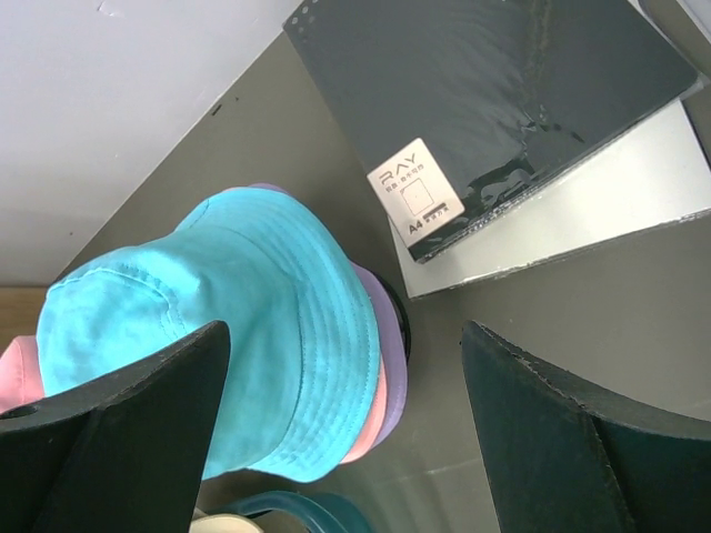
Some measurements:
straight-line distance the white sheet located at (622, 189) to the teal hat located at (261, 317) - 27.2 cm.
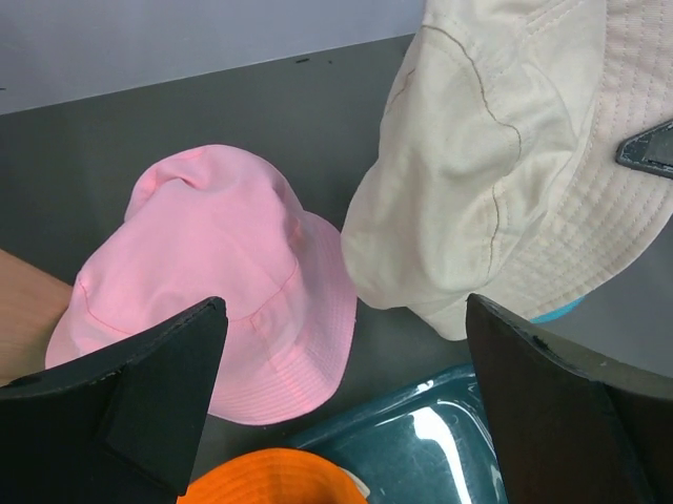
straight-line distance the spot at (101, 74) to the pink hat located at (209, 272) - 43.6 cm.
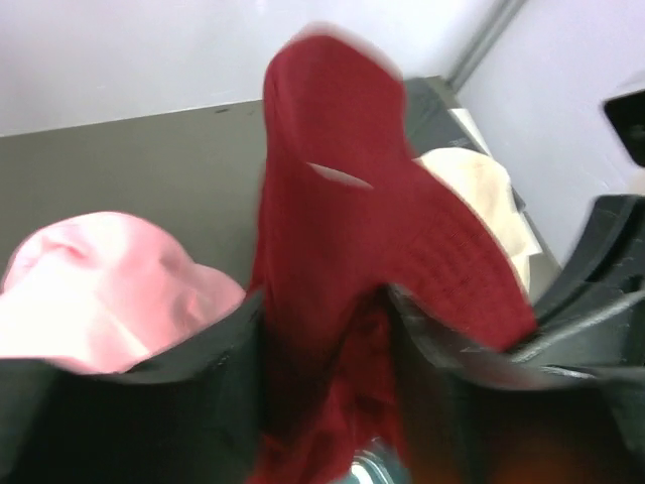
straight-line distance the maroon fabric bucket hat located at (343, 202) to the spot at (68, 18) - 46.2 cm.
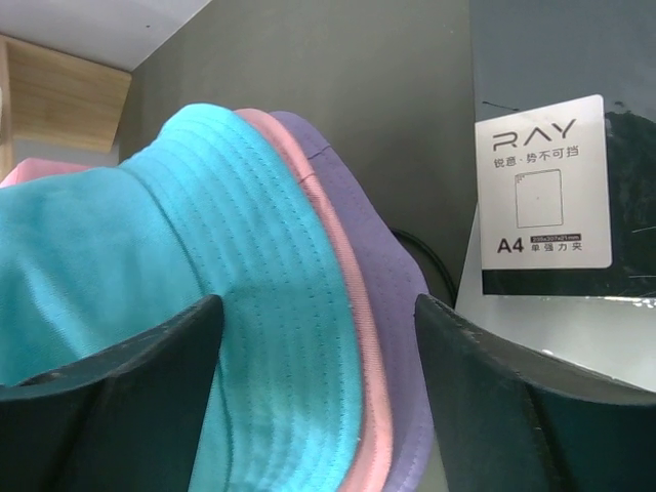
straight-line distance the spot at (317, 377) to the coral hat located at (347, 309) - 2.7 cm.
